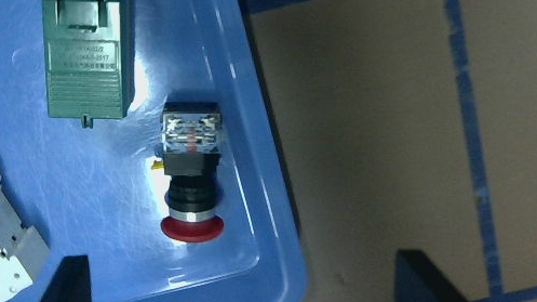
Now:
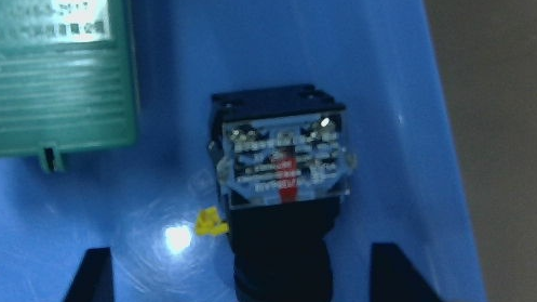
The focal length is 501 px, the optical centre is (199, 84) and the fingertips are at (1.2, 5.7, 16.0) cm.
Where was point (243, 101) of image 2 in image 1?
[178, 105]
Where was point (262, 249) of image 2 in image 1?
[178, 176]
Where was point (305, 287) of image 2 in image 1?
[199, 197]
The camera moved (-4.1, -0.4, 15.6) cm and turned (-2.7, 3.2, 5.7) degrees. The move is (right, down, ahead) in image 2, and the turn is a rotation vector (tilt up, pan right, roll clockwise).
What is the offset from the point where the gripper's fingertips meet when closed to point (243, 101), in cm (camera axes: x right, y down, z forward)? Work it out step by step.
Match in image 1: (178, 105)
Lens distortion: small
With the camera's turn undone = (178, 105) rotated by (2.7, -3.2, -5.7) degrees = (151, 85)
Shift in x = 151 - 243 = -92 px
Pixels from centre = 151 - 199 = -48 px
Depth = (focal length · move right - pixels from centre · move ahead) / shift = (501 · (-4.1) - (-48) · 15.6) / (-92) = (-2054.1 - (-748.8)) / (-92) = -1305.3 / (-92) = 14.2 cm
Right of the camera = (x - centre x) · depth / focal length = (243 - 199) · 14.2 / 501 = 1.2 cm
Down from the camera = (y - centre y) · depth / focal length = (101 - 84) · 14.2 / 501 = 0.5 cm
From the fingertips = (right, down, depth) - fingertips = (1.2, 0.5, 14.2) - (1.2, 5.7, 16.0) = (0.0, -5.2, -1.8) cm
Between the fingers? no
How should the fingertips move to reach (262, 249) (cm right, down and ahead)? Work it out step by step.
Match in image 1: (178, 176)
Lens distortion: small
With the camera's turn undone = (178, 176) rotated by (2.7, -3.2, -5.7) degrees = (158, 155)
Shift in x = 158 - 262 = -104 px
Pixels from centre = 158 - 199 = -41 px
Depth = (focal length · move right - pixels from centre · move ahead) / shift = (501 · (-4.1) - (-41) · 15.6) / (-104) = (-2054.1 - (-639.6)) / (-104) = -1414.5 / (-104) = 13.6 cm
Right of the camera = (x - centre x) · depth / focal length = (262 - 199) · 13.6 / 501 = 1.7 cm
Down from the camera = (y - centre y) · depth / focal length = (249 - 84) · 13.6 / 501 = 4.5 cm
From the fingertips = (right, down, depth) - fingertips = (1.7, 4.5, 13.6) - (1.2, 5.7, 16.0) = (0.5, -1.2, -2.4) cm
Between the fingers? maybe
